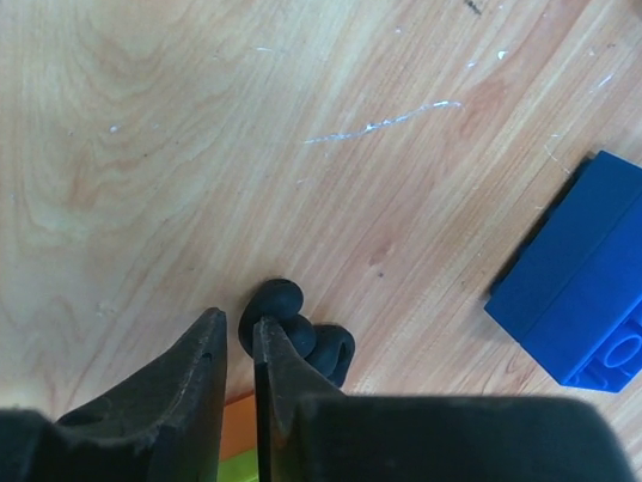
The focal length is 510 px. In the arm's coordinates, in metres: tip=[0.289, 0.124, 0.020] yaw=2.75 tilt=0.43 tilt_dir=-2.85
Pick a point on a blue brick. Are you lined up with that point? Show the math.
Blue brick: pixel (639, 246)
Going straight down, the gripper lands at: (231, 308)
Gap right in the image ≈ 0.108 m
Gap up in the image ≈ 0.021 m
Image right, in the arm's axes = (cos(yaw), sin(yaw)) = (cos(2.75), sin(2.75)) = (-0.924, 0.382)
Image up, in the arm's axes = (-sin(yaw), cos(yaw)) = (-0.382, -0.924)
Move = gap right × image right + gap up × image up = 0.108 × (-0.924, 0.382) + 0.021 × (-0.382, -0.924) = (-0.108, 0.022) m
Target = tip + move = (0.289, 0.124) + (-0.108, 0.022) = (0.181, 0.146) m
Distance to move = √((-0.108)² + 0.022²) = 0.110 m
Lined up (within 0.02 m)? 0.110 ≥ 0.02, so no
